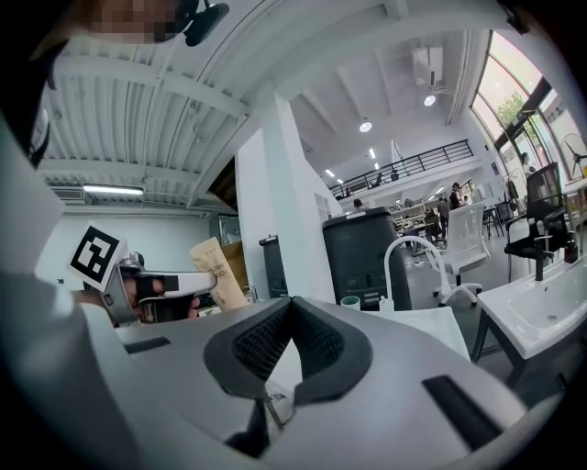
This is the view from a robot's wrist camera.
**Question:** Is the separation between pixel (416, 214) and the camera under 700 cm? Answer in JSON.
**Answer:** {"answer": true}

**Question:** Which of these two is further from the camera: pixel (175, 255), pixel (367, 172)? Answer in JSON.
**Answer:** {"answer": "pixel (367, 172)"}

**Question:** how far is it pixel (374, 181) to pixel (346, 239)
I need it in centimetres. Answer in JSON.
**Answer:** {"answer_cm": 582}

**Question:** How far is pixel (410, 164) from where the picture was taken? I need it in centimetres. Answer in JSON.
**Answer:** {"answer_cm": 414}

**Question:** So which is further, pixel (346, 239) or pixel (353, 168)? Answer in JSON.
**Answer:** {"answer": "pixel (353, 168)"}

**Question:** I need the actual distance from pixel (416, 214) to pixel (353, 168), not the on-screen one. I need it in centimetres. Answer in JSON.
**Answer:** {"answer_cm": 323}

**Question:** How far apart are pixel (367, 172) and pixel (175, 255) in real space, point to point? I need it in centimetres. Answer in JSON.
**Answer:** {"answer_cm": 750}

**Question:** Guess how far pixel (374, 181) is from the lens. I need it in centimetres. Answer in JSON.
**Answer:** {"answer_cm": 532}

